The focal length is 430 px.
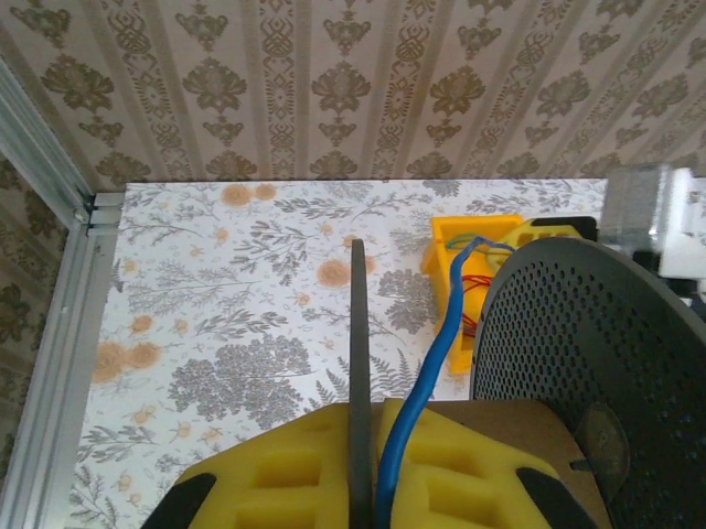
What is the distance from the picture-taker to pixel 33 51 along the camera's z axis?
1.380 ft

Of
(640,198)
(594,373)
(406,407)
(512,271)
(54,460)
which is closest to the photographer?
(406,407)

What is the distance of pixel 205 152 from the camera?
1.853ft

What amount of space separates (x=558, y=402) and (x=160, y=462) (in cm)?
43.1

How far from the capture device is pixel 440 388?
50.3 cm

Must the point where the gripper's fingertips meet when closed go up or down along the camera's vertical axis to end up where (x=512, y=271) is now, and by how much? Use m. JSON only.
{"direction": "up", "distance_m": 0.032}

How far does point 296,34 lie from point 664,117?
0.516 m

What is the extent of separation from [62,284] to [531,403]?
0.604 meters

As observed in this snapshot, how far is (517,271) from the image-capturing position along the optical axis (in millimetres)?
162

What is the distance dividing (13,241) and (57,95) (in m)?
0.173

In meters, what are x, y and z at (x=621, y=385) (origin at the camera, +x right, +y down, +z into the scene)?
(0.062, 0.028, 0.100)

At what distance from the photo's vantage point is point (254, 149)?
568 millimetres

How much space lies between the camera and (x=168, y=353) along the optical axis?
0.487 meters

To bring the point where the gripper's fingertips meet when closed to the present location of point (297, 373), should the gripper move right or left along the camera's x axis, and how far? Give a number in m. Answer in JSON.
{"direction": "left", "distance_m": 0.070}

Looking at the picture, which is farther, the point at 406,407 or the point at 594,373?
the point at 594,373

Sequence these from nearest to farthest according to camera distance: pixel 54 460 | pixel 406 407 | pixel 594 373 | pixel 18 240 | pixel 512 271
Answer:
1. pixel 406 407
2. pixel 594 373
3. pixel 512 271
4. pixel 54 460
5. pixel 18 240

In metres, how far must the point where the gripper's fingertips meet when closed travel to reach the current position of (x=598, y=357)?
0.063

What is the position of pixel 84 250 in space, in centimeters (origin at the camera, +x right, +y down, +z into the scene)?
(-35.9, -1.9, 56.2)

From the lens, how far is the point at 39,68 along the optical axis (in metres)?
0.436

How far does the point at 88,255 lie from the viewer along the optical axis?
555 millimetres

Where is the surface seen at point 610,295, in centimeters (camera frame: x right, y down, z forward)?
(6.5, 0.8, 10.9)

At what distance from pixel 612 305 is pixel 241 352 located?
447 mm

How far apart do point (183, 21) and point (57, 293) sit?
1.232 feet

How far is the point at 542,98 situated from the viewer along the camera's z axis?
54.2cm

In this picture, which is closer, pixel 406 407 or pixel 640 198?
pixel 406 407

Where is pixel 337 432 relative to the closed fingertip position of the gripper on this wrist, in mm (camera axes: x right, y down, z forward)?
(-5, -4, -17)

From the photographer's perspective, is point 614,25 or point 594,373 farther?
point 614,25
